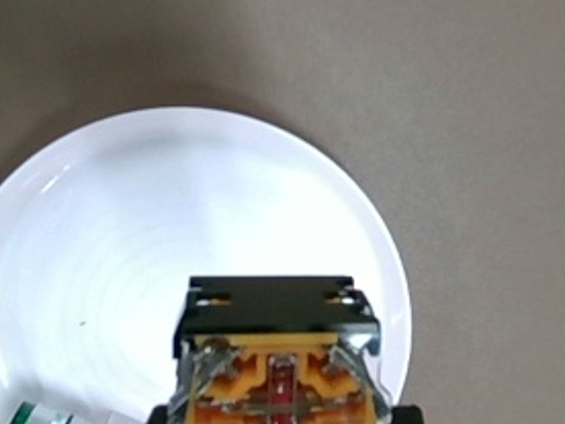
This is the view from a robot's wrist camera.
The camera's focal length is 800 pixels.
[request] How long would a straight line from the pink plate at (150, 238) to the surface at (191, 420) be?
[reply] About 0.198 m.
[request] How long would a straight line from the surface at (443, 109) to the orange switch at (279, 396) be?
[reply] About 0.219 m.
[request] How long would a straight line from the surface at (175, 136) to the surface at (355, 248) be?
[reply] About 0.087 m.
